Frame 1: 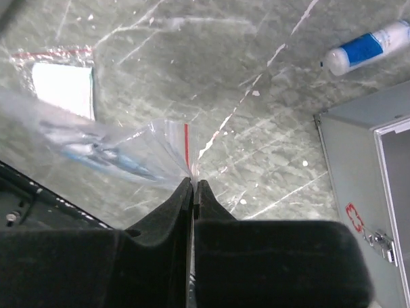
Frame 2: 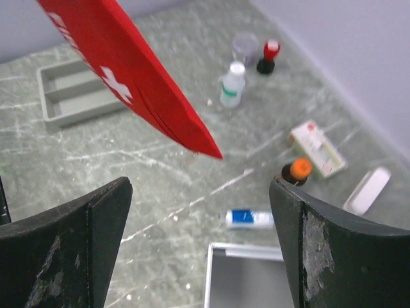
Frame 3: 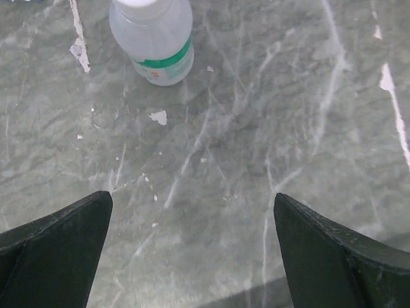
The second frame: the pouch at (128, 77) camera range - 186 mm
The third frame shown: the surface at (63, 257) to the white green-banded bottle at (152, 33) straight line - 113 mm
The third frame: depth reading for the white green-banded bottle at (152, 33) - 154 mm
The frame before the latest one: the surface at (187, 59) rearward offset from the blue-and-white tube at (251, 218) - 184 mm
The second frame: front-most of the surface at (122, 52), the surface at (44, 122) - The surface at (122, 52)
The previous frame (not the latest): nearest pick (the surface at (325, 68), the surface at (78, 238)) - The surface at (78, 238)
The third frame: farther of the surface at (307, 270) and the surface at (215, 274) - The surface at (215, 274)
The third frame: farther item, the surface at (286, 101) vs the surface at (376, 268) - The surface at (286, 101)
